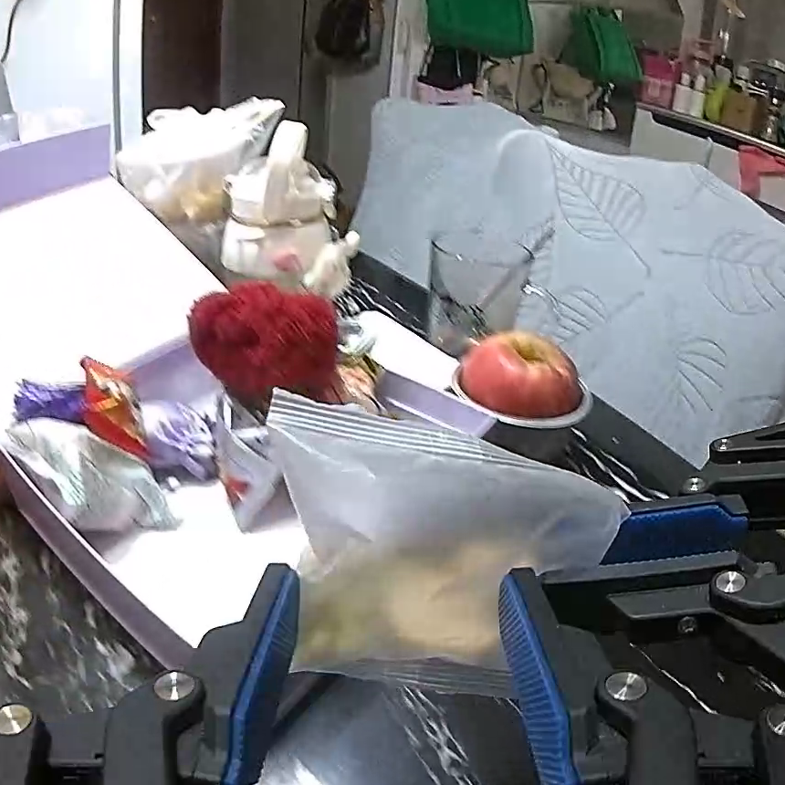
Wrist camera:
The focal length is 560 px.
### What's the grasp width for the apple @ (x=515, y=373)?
~7.9 cm

